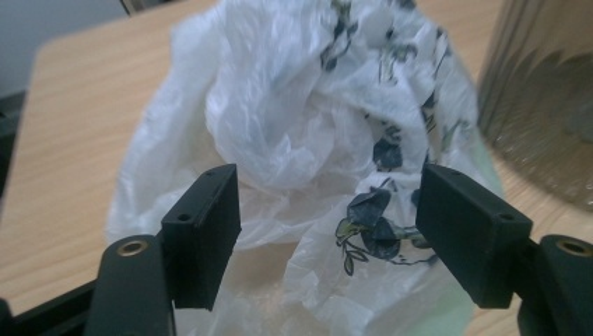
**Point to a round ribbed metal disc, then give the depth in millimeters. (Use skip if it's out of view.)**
skip

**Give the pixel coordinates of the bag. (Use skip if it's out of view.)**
column 315, row 140

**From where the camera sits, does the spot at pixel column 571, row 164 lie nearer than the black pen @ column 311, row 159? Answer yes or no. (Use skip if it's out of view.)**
skip

